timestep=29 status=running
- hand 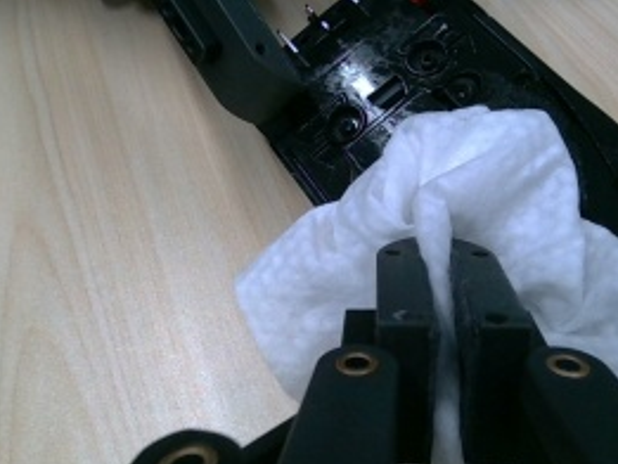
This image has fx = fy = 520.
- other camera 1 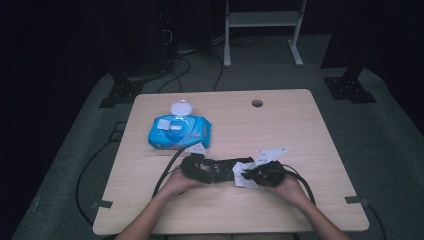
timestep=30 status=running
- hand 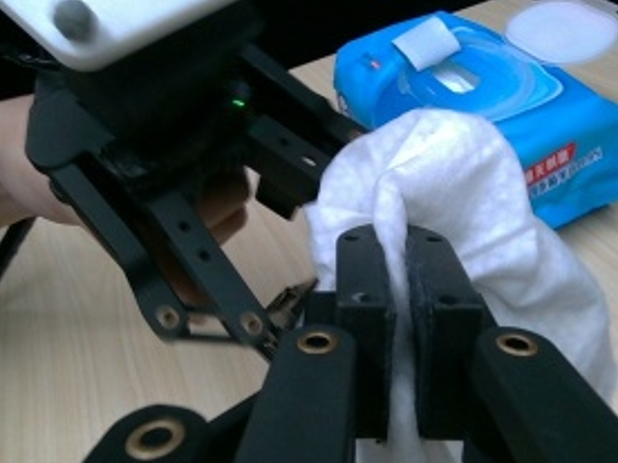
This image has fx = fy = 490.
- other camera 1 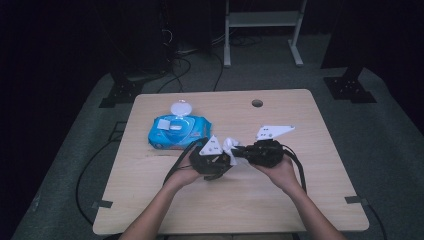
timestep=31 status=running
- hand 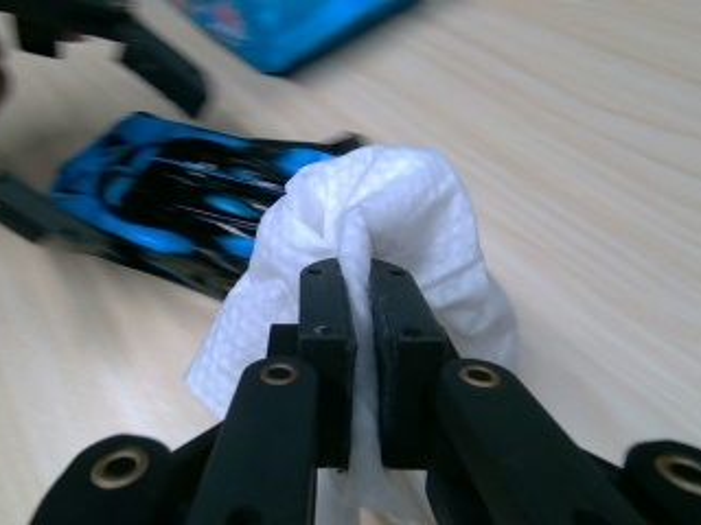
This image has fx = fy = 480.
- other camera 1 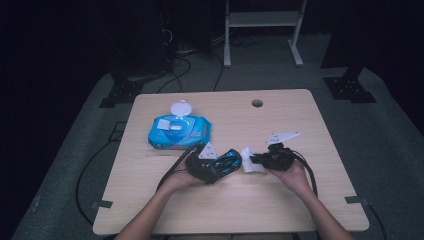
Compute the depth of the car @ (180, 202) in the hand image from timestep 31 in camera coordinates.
I'd say 17.2 centimeters.

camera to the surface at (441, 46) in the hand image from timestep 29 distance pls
It's about 14.1 centimeters away.

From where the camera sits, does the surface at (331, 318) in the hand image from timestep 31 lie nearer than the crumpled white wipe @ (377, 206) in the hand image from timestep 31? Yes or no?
Yes.

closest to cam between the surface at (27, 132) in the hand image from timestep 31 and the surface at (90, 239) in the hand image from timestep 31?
The nearer one is the surface at (90, 239) in the hand image from timestep 31.

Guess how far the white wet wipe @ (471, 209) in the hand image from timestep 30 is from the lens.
Close to 10.6 centimeters.

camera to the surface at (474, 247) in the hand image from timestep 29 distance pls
Looks like 8.8 centimeters.

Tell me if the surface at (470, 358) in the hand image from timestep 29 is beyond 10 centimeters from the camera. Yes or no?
No.

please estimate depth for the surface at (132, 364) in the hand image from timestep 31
Looks like 16.8 centimeters.

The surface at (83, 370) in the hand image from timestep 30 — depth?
About 28.7 centimeters from the camera.

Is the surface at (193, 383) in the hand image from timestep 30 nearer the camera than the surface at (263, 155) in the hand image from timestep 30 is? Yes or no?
No.

